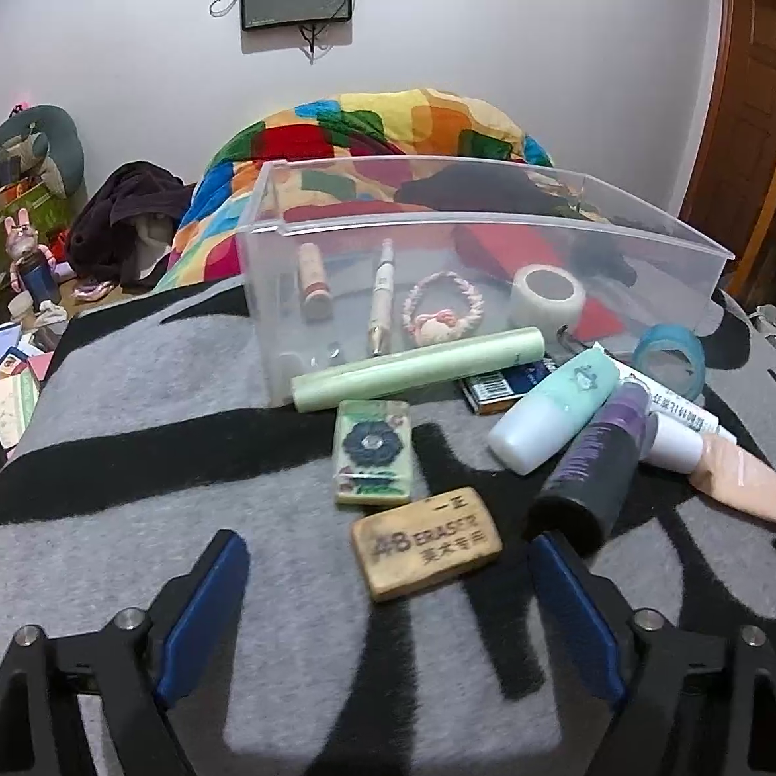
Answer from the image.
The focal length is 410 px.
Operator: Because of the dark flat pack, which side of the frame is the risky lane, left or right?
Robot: right
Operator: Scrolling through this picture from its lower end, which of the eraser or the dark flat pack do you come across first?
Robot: the eraser
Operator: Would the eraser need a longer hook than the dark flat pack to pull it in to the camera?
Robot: no
